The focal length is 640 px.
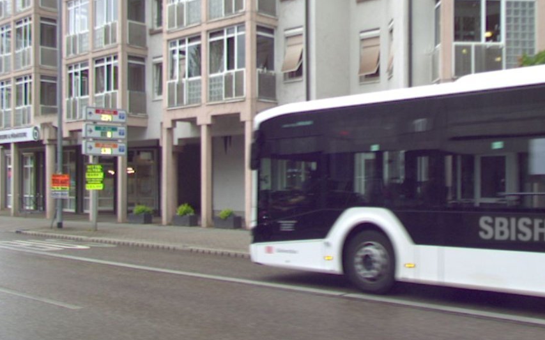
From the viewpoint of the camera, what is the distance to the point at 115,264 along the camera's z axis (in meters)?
14.3

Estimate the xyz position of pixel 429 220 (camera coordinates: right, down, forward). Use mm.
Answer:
(2111, 660, 8431)

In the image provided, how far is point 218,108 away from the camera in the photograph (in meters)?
21.5

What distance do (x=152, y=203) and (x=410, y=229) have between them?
1037 inches

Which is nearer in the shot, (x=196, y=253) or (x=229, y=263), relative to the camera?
(x=229, y=263)

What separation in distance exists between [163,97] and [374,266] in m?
18.3

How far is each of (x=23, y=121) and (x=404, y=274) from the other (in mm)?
27303

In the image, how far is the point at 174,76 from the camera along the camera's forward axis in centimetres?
2522

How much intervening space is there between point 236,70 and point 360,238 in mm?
14670

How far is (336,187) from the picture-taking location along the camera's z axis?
10.2 meters

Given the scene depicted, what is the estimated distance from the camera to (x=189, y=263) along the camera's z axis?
1464 centimetres

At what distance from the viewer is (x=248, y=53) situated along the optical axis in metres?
23.5

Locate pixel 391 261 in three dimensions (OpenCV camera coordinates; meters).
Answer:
(1.70, 1.26, 8.93)

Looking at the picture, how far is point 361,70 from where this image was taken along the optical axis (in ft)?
69.0

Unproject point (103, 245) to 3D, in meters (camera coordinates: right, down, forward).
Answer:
(-5.09, 2.25, 19.71)

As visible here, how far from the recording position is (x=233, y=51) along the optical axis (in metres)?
21.4

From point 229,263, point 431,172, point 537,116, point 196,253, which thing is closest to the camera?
point 537,116

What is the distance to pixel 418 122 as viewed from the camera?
8825 millimetres

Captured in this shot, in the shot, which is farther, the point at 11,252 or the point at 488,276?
the point at 11,252

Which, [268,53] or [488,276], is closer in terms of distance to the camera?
[488,276]

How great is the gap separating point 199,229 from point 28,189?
20.6m

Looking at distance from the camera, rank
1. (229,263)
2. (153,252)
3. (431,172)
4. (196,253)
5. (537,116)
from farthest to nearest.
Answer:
(153,252) → (196,253) → (229,263) → (431,172) → (537,116)

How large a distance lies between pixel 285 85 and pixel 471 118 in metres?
13.2
